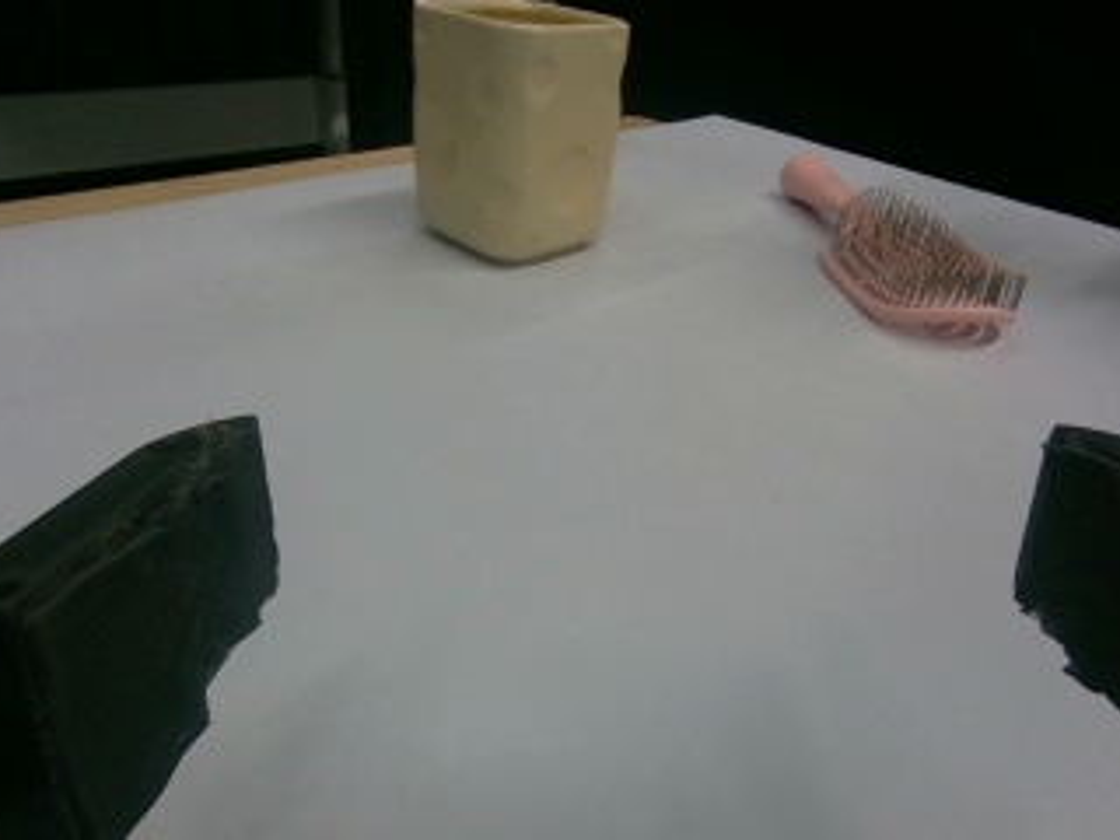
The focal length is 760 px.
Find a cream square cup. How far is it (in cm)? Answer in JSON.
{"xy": [519, 61], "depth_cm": 32.2}
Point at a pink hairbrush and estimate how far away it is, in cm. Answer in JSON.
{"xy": [915, 278], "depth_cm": 37.9}
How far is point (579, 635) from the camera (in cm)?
19.3
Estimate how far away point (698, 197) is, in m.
0.506
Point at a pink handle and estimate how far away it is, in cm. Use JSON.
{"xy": [813, 183], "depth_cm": 48.5}
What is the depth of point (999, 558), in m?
0.235
